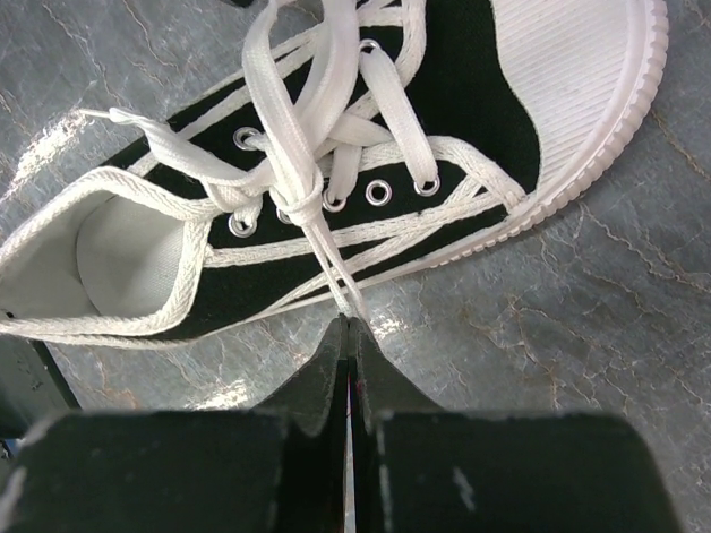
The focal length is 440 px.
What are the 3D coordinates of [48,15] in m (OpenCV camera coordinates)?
(-0.153, -0.125, 0.219)

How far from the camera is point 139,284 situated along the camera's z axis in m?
0.190

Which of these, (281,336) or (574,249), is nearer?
(574,249)

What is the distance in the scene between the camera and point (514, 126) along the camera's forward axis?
13.8 cm

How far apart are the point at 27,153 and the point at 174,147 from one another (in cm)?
17.7

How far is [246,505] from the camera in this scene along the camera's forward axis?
0.099 ft

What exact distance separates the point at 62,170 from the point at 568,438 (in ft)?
0.899

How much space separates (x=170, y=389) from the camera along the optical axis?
0.803 ft

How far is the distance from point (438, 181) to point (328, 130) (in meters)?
0.039

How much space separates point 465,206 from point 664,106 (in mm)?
85

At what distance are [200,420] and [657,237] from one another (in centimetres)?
18.4

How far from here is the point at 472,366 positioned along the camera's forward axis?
195mm

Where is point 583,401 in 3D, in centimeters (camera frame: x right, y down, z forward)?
(9.6, 5.7, 18.5)

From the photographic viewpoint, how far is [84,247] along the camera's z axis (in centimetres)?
19.0

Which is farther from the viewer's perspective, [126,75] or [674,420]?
[126,75]

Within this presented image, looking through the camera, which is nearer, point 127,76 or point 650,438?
point 650,438

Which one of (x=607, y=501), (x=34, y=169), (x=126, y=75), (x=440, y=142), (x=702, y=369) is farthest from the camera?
(x=34, y=169)

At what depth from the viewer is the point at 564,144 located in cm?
13.5

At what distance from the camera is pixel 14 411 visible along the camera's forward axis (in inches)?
10.96

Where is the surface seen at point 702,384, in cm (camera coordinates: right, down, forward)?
(13.6, 4.6, 17.2)

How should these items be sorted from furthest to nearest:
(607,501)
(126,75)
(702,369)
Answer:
1. (126,75)
2. (702,369)
3. (607,501)

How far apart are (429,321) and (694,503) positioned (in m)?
0.131

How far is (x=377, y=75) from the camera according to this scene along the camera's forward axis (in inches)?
5.12
